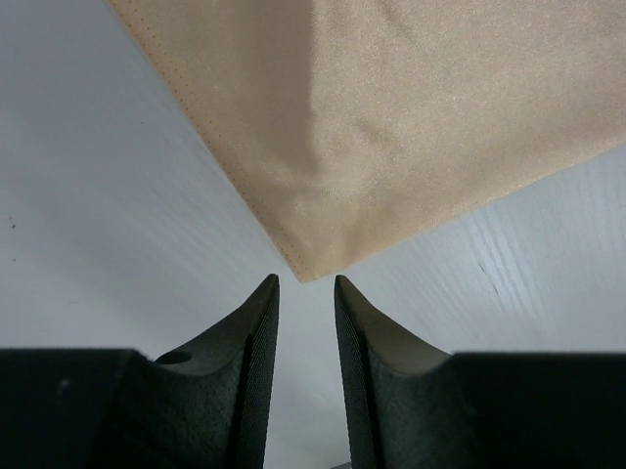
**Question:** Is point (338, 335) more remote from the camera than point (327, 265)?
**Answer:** no

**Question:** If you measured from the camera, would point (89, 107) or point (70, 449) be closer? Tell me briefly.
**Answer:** Looks like point (70, 449).

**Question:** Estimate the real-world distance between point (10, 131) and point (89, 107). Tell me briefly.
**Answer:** About 3.4 centimetres apart.

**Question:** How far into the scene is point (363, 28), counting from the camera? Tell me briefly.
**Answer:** Roughly 13.3 centimetres from the viewpoint.

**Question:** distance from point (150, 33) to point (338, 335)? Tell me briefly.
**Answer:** Around 12.2 centimetres, point to point.

